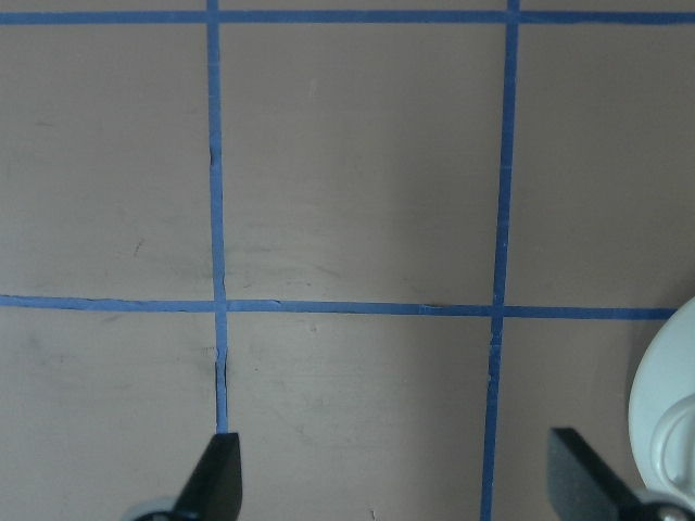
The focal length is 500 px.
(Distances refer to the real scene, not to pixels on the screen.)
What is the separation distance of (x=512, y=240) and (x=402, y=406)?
6.81 inches

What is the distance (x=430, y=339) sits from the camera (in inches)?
17.13

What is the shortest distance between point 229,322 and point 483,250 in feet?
0.747

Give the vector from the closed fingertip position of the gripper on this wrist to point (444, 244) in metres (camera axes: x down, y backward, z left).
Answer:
(-0.071, -0.263, -0.066)

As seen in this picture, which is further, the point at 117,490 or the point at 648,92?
the point at 117,490

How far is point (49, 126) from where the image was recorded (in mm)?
422

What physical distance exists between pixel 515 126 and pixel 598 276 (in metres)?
0.144

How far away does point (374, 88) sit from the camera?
1.336 feet

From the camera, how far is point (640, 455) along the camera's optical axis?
40.3 centimetres

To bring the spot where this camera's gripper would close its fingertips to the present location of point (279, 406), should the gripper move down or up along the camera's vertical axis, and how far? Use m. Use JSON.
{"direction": "down", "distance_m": 0.073}

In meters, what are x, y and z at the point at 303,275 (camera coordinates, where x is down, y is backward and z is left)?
(0.013, -0.432, 0.042)

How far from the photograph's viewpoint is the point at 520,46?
39.8cm

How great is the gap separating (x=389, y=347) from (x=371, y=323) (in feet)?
0.086

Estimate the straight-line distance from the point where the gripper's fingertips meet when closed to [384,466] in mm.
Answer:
320

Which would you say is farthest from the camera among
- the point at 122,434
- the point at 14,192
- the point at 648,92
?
the point at 122,434

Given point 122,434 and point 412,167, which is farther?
point 122,434

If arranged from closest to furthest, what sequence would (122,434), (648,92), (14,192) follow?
(648,92) → (14,192) → (122,434)

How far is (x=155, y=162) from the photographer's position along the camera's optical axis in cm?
42.3

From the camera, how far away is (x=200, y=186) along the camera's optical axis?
1.392 ft

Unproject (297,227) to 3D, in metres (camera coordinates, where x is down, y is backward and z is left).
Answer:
(-0.027, -0.426, 0.047)

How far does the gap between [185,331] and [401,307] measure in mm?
191

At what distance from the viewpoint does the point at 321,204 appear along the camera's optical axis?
1.386 feet

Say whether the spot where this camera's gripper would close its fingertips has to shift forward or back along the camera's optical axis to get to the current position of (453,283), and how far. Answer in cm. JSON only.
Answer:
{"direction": "forward", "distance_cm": 26.7}

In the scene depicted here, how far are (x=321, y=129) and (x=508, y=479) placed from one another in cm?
34.8

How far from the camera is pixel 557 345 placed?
1.416 feet

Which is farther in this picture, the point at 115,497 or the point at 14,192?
the point at 115,497

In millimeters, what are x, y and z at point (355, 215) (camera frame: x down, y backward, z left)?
(-37, -423, -3)
